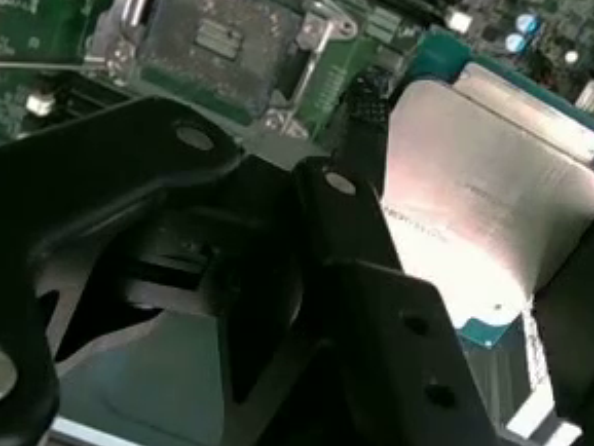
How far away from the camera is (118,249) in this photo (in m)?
0.102

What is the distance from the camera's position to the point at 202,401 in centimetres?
31.8

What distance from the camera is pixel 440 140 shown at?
142 millimetres

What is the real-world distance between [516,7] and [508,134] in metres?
0.210

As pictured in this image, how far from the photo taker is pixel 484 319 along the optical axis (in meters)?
0.156

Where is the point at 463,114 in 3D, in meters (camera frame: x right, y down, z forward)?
(0.029, -0.019, 0.140)

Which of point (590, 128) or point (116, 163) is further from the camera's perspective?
point (590, 128)

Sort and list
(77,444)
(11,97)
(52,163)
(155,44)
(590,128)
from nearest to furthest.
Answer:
1. (52,163)
2. (590,128)
3. (77,444)
4. (155,44)
5. (11,97)

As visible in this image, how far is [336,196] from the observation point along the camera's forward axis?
10.6cm

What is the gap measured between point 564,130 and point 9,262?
0.314 feet

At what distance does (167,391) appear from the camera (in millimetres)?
317

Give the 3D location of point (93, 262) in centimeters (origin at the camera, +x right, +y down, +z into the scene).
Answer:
(-2.2, 0.4, 9.4)

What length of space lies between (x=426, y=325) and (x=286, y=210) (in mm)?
31

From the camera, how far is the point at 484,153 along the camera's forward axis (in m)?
0.143

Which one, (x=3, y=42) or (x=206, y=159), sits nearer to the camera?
(x=206, y=159)

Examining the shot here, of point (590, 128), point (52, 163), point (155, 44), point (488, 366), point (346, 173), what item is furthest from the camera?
point (155, 44)

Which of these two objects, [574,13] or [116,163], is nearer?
[116,163]

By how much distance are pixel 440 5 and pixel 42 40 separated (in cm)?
17.4

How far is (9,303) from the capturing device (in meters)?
0.074

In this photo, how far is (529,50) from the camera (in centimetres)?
33.8

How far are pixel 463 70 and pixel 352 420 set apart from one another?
2.98 inches

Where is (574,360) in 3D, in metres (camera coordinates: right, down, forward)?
(0.047, 0.023, 0.133)
